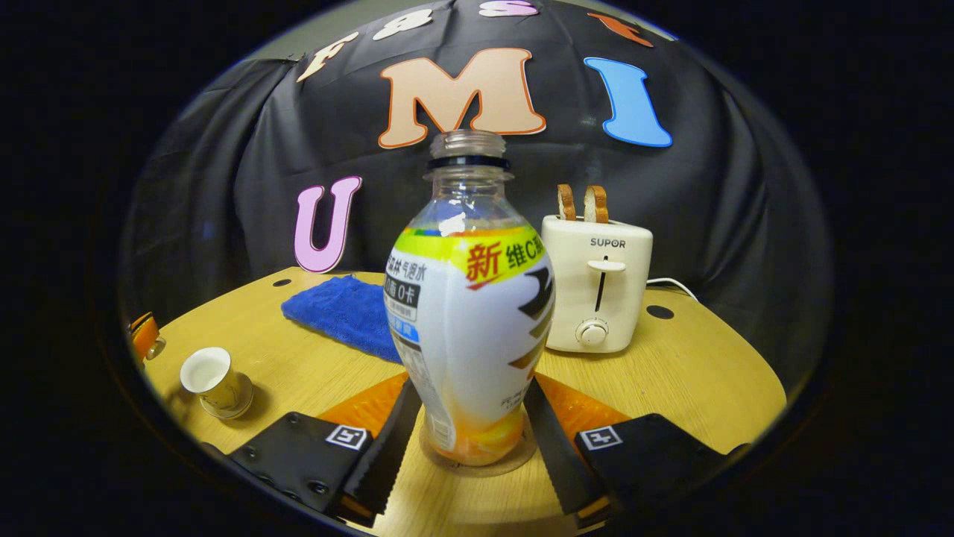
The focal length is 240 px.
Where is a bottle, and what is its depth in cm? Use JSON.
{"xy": [468, 280], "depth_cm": 6.1}
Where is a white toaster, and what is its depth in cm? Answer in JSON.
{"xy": [601, 252], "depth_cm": 21.2}
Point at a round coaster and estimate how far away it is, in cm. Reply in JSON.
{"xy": [525, 448], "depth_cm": 12.8}
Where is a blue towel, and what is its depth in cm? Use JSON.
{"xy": [339, 306], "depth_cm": 31.5}
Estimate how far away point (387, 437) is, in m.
0.069
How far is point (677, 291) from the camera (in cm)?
43.3
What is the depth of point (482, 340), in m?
0.064
